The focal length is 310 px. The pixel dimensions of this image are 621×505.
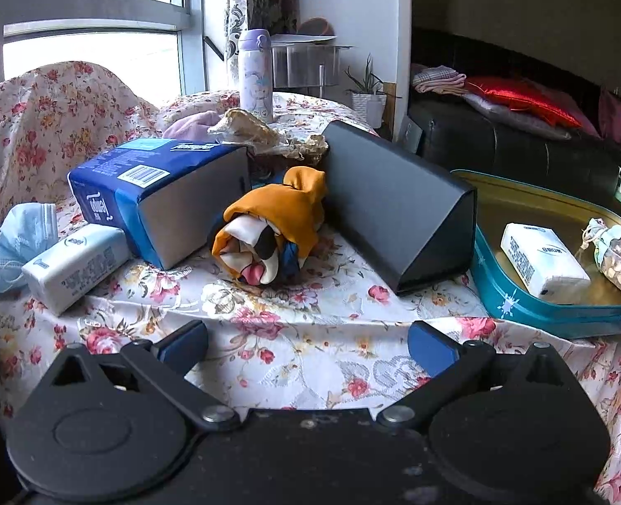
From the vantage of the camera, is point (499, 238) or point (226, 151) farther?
point (499, 238)

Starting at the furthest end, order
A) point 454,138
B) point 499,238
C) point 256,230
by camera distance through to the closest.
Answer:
point 454,138 → point 499,238 → point 256,230

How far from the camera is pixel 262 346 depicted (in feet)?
0.463

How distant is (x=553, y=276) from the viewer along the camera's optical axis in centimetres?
16.2

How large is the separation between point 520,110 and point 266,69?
89.2cm

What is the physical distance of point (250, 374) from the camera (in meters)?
0.129

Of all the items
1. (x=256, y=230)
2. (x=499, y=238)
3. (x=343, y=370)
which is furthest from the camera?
(x=499, y=238)

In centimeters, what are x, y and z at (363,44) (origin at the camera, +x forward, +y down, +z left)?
(105.2, -85.6, -21.8)

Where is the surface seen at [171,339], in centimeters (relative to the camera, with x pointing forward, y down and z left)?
(10.2, 3.2, 5.1)

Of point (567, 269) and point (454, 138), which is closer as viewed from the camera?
point (567, 269)

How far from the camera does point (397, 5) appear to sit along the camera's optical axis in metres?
0.924

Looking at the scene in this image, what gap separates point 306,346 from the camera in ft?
0.462

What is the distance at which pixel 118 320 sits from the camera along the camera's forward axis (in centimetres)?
14.9

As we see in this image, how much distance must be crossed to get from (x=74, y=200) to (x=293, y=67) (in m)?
0.807

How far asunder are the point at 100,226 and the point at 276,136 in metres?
0.147

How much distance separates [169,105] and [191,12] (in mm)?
884

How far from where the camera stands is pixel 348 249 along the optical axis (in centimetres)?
20.6

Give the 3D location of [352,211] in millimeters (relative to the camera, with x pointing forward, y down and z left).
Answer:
(209, -28, -29)

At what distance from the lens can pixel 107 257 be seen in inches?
6.92

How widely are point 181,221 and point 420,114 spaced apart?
3.546ft

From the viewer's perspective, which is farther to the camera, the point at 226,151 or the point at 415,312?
the point at 226,151

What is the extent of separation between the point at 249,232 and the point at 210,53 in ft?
4.689

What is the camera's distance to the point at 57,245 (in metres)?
0.163
